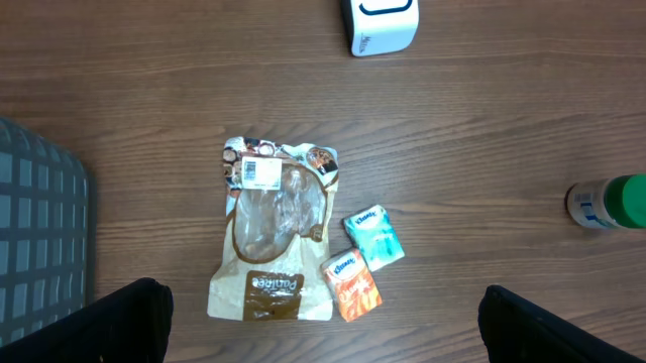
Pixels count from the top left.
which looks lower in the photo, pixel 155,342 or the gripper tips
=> Pixel 155,342 is lower in the photo.
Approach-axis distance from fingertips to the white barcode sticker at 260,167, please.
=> Roughly 0.305 metres.
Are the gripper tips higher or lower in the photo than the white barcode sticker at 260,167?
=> The gripper tips are lower in the photo.
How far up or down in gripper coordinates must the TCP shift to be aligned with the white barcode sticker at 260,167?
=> In the end effector's frame, the vertical correction needed to align with the white barcode sticker at 260,167 is 0.092 metres down.
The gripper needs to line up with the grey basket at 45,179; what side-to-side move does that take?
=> Roughly 0.266 metres to the left for the grey basket.
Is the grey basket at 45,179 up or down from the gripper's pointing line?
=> For pointing at the grey basket at 45,179, the required vertical shift in the tool frame is down.
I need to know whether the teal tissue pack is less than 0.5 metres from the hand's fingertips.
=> yep
